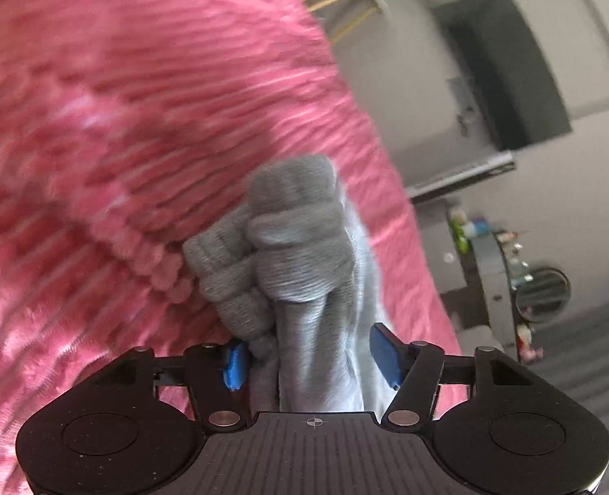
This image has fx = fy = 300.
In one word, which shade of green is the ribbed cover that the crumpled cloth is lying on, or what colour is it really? Pink
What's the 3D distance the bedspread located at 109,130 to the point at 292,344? 13.0 cm
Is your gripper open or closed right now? It is open.
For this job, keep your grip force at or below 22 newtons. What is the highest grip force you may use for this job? The highest grip force you may use is 22 newtons.
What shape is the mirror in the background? The mirror is round.
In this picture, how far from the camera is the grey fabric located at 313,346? 11.8 cm
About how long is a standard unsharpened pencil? About 19 centimetres
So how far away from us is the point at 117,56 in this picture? 12.7 cm
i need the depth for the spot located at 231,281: 12.0 cm
